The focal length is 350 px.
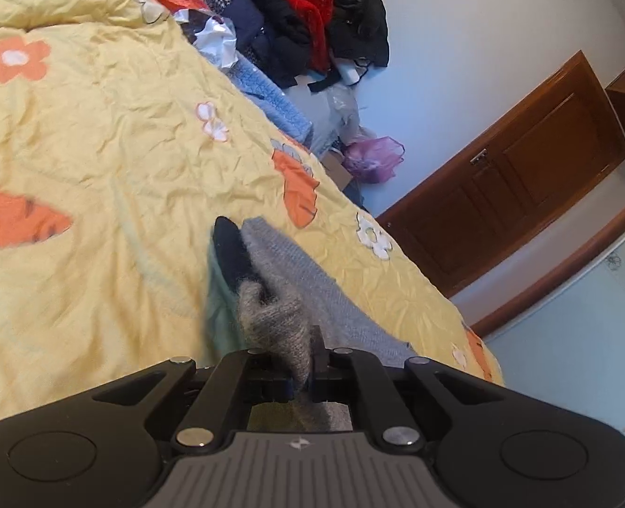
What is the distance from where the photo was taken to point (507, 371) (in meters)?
1.221

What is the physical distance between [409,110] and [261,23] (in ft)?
3.864

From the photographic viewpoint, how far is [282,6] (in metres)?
1.190

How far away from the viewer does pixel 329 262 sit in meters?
0.454

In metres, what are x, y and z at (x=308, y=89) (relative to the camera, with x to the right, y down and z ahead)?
(-0.017, -0.797, 1.575)

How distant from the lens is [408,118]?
2.072 m

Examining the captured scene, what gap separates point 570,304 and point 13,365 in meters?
1.598

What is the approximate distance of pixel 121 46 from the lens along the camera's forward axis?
353 millimetres

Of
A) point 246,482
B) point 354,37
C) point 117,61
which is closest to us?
point 246,482

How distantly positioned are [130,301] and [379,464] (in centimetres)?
20.5

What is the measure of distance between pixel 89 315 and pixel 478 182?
7.962 ft

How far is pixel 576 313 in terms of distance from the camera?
3.596 ft

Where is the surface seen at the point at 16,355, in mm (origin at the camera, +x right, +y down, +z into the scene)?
(-153, 54, 128)

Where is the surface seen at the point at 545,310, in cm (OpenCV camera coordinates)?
(99.5, 24.3, 124.6)

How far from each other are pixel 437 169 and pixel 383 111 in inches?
21.01

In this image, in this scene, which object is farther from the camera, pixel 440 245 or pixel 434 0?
pixel 440 245

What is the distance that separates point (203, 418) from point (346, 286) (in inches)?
15.74

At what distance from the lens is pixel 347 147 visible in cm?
193.2

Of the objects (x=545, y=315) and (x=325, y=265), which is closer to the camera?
(x=325, y=265)

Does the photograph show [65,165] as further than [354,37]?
No

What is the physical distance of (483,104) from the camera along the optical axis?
1.934 meters

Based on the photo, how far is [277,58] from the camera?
131.2cm

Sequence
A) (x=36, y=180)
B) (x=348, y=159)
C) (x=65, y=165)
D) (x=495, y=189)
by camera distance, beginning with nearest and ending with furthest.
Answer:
(x=36, y=180)
(x=65, y=165)
(x=348, y=159)
(x=495, y=189)
